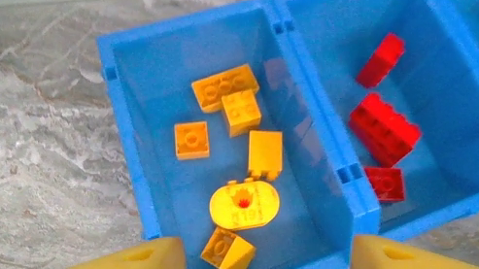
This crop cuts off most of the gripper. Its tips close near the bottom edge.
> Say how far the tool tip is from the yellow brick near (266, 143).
27.6 cm
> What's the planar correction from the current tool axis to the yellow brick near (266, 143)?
0.1 cm right, then 11.3 cm down
